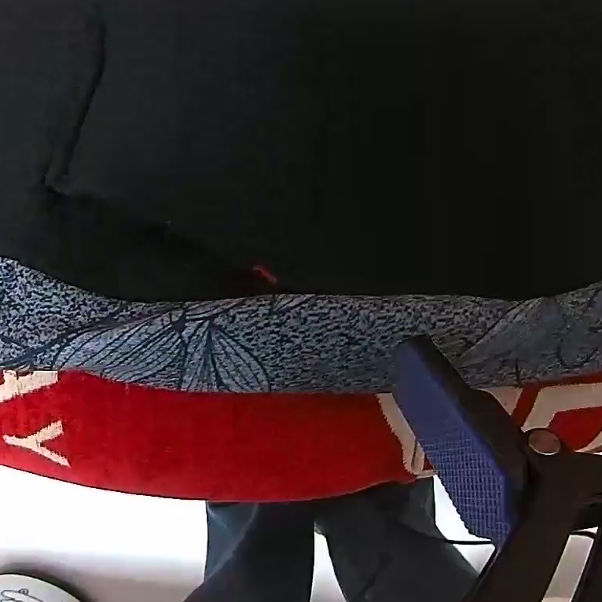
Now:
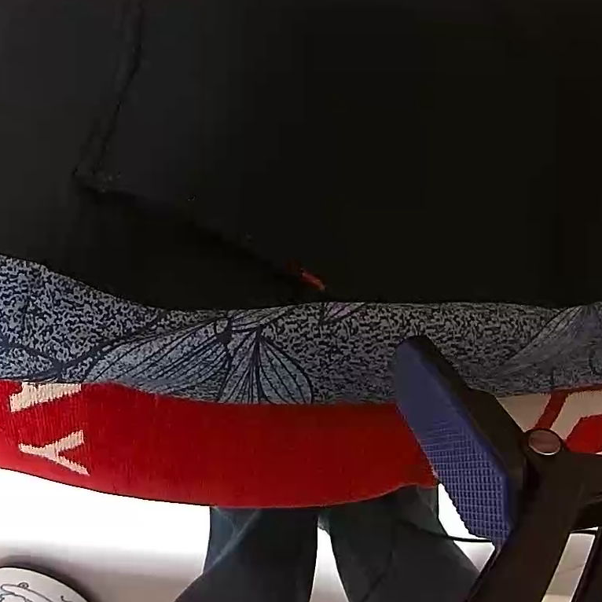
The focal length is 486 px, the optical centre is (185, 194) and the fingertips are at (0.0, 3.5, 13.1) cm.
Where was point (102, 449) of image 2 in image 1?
[79, 439]
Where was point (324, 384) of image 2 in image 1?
[280, 373]
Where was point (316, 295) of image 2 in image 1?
[268, 287]
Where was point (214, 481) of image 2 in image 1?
[184, 471]
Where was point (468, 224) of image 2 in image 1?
[417, 219]
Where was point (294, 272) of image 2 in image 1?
[246, 266]
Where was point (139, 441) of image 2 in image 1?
[112, 430]
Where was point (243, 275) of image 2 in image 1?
[200, 269]
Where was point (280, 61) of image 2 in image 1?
[235, 69]
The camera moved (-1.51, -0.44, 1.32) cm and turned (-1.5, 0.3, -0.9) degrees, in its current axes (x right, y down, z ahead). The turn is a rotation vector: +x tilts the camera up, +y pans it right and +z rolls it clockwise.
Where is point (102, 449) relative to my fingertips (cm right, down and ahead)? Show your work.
Match in image 1: (79, 439)
Lens distortion: too large to triangulate
Depth ~ 18.3 cm
Right of the camera ~ -3.5 cm
Down from the camera ~ 10.8 cm
Offset = (right, down, depth) - fingertips = (-3.5, 10.8, 18.3) - (0.0, 3.5, 13.1) = (-3.5, 7.3, 5.2) cm
Between the fingers? no
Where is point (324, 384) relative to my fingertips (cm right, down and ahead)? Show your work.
Match in image 1: (280, 373)
Lens distortion: too large to triangulate
Depth ~ 14.7 cm
Right of the camera ~ 4.6 cm
Down from the camera ~ 6.3 cm
Offset = (right, down, depth) - fingertips = (4.6, 6.3, 14.7) - (0.0, 3.5, 13.1) = (4.6, 2.8, 1.6) cm
Between the fingers? no
